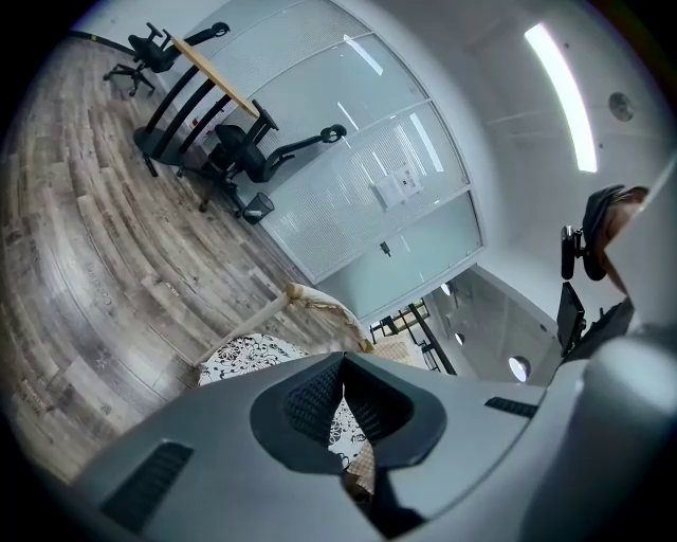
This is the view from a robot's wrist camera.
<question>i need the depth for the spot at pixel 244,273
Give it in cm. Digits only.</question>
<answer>108.6</answer>
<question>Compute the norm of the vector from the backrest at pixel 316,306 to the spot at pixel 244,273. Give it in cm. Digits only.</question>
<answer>97.0</answer>
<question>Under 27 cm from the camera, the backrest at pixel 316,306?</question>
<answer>No</answer>
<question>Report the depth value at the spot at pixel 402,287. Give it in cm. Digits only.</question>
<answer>216.2</answer>
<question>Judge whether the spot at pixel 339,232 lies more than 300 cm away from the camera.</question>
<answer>No</answer>
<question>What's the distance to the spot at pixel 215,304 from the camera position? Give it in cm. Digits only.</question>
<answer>75.4</answer>
